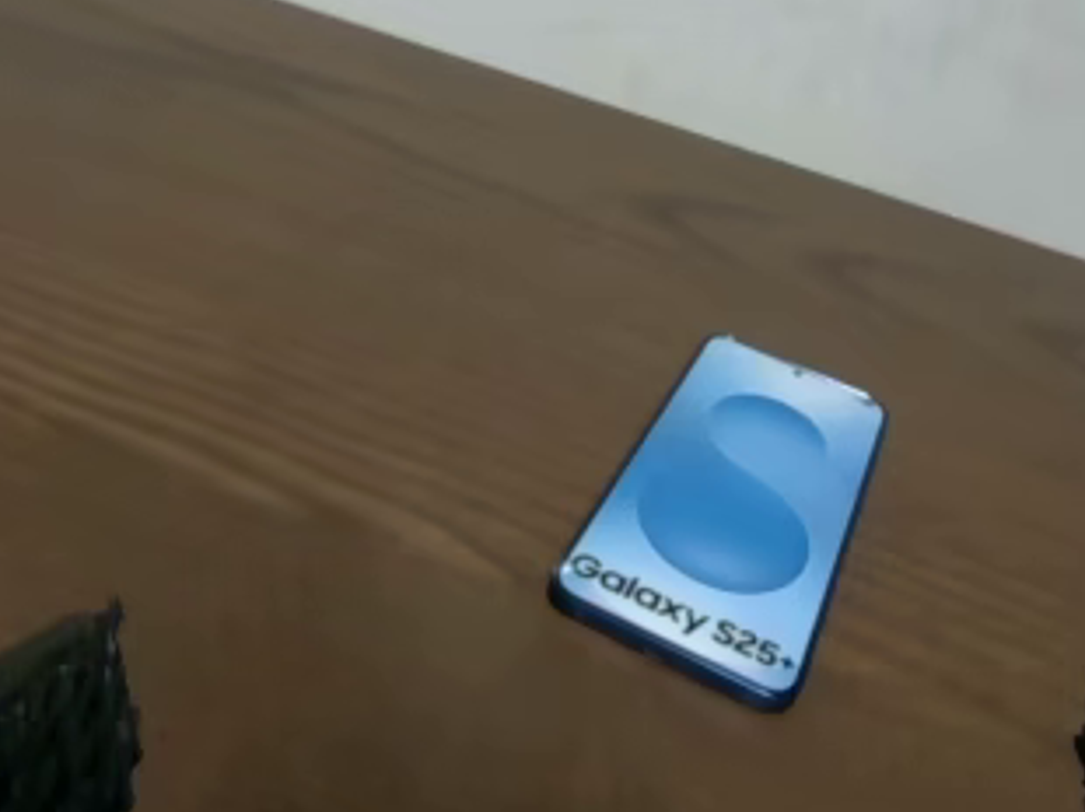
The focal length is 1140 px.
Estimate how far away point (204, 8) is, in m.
0.59
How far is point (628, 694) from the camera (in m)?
0.30
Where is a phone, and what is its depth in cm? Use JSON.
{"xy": [698, 568], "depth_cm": 33.5}
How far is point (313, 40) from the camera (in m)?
0.59
